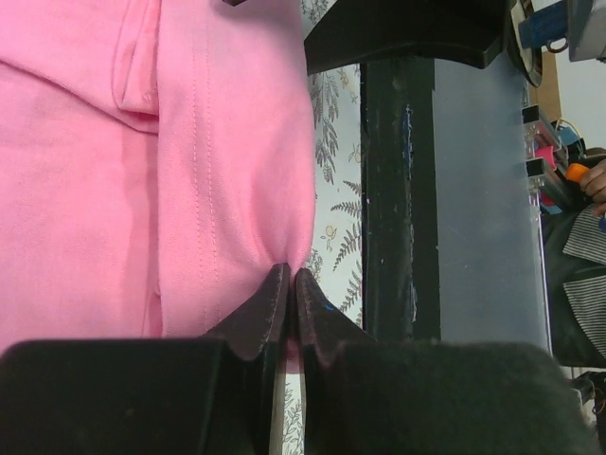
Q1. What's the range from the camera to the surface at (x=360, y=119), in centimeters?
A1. About 30.6 cm from the camera.

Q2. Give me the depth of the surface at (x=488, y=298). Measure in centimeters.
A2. Its depth is about 46.4 cm.

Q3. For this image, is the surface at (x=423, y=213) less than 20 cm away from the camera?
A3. No

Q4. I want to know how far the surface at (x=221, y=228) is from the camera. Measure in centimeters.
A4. The camera is 15.6 cm from the surface at (x=221, y=228).

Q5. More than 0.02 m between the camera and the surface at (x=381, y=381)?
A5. Yes

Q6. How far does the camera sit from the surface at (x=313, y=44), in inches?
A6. About 8.9 in from the camera.

